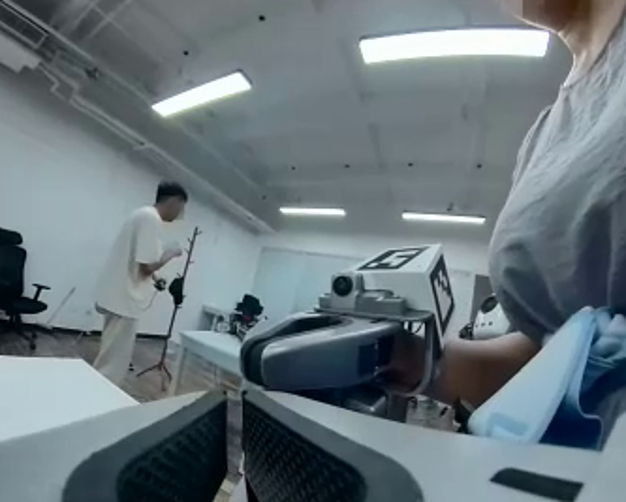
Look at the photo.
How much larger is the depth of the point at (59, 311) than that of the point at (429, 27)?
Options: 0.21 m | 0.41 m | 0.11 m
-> 0.41 m
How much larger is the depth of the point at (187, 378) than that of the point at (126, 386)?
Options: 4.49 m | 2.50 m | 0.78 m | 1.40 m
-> 0.78 m
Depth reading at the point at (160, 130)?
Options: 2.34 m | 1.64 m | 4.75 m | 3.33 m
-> 3.33 m
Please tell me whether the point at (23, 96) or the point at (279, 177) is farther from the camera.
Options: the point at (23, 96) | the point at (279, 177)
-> the point at (279, 177)
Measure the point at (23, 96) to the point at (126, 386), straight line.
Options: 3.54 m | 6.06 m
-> 3.54 m
